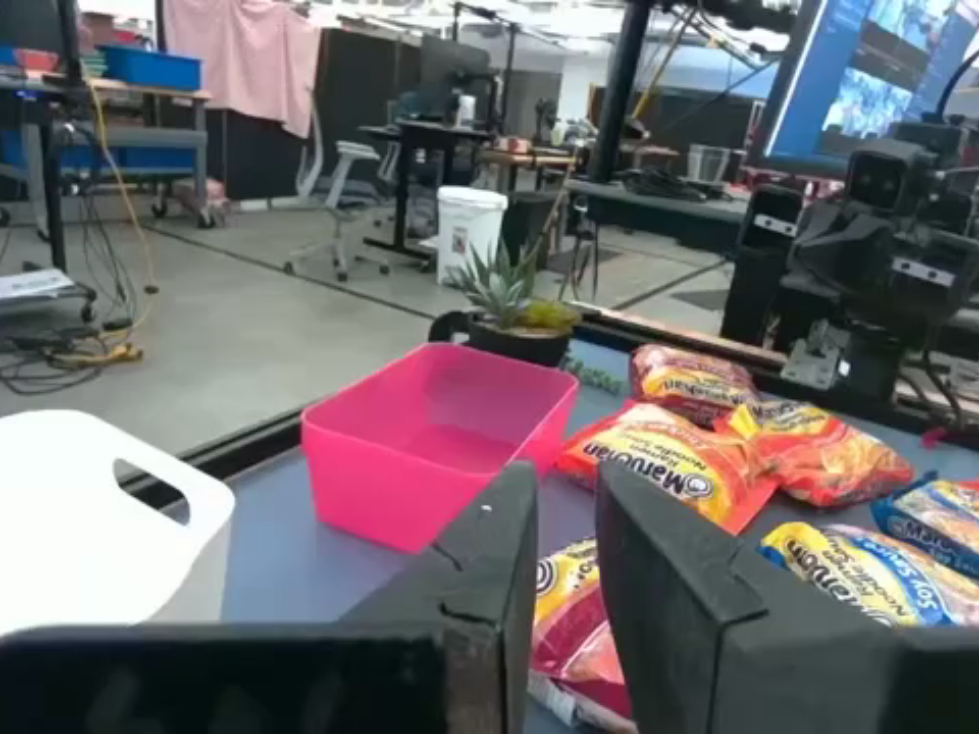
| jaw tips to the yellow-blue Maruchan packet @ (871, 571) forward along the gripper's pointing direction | 209 millimeters |
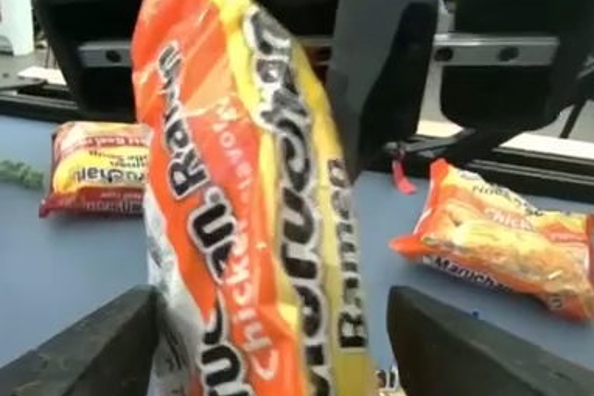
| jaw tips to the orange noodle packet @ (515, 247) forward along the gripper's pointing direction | 213 millimeters |
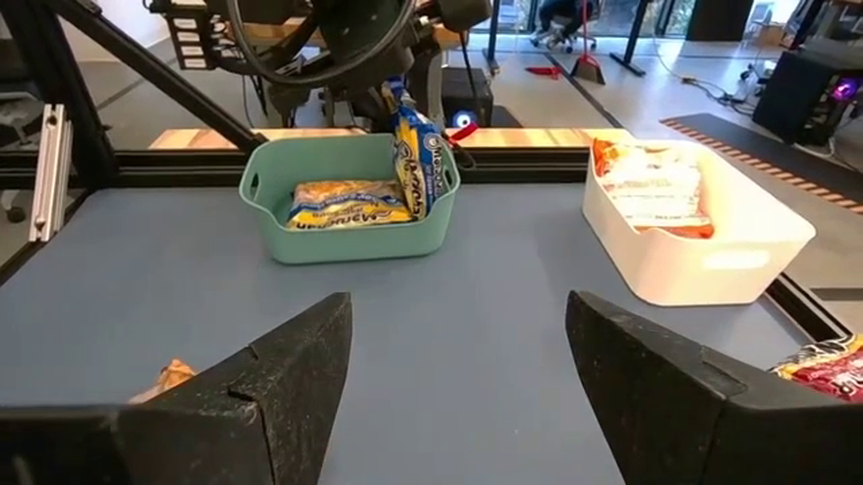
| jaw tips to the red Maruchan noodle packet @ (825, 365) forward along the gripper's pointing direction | 101 millimeters |
